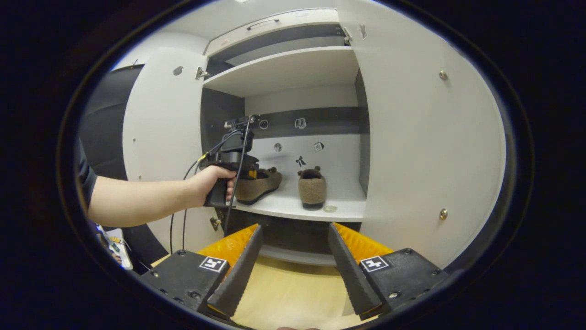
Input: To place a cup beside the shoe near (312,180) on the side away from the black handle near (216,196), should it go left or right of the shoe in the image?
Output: right
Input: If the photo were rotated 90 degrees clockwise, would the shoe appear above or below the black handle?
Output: below
